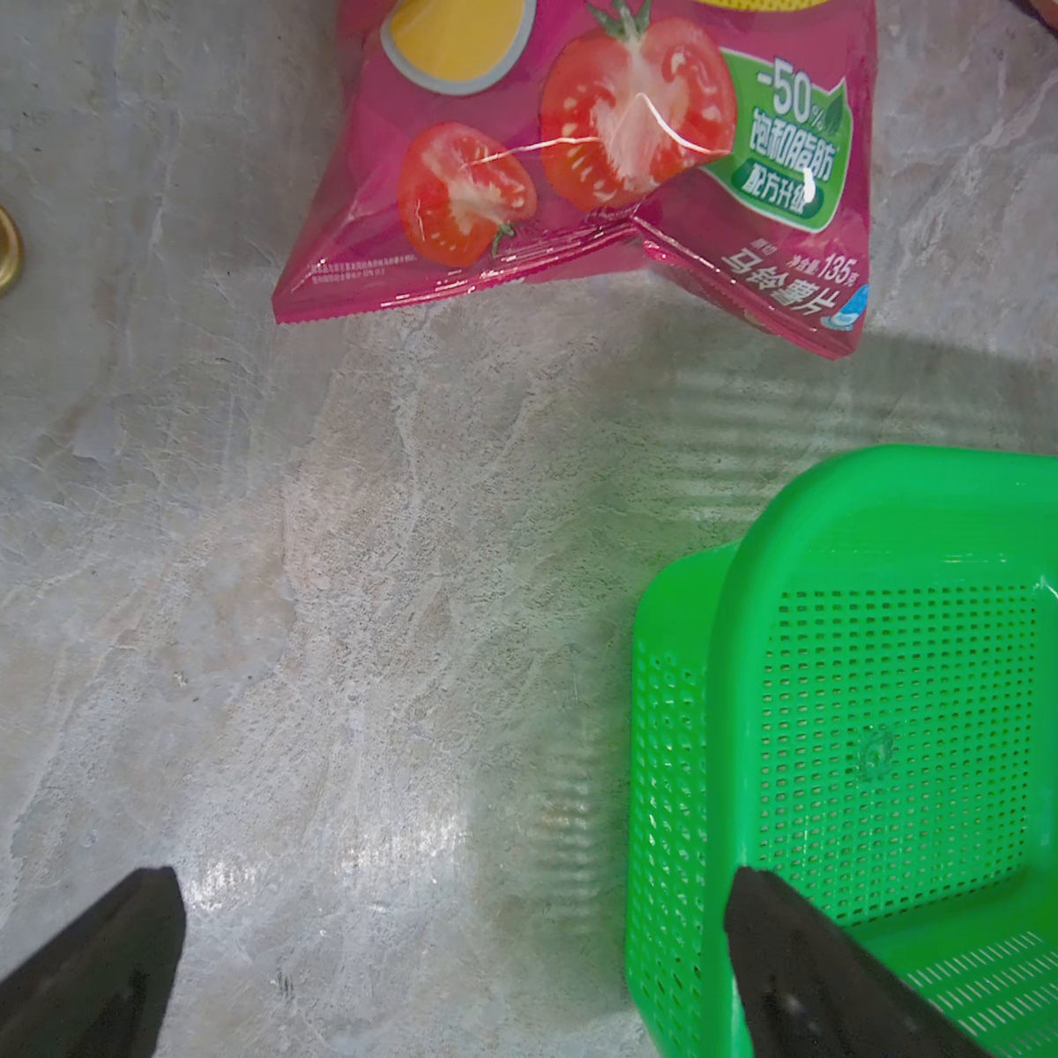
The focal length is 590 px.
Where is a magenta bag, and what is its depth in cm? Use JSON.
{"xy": [564, 137], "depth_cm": 15.2}
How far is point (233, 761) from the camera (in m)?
0.209
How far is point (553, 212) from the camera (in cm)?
16.9
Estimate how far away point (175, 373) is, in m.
0.198
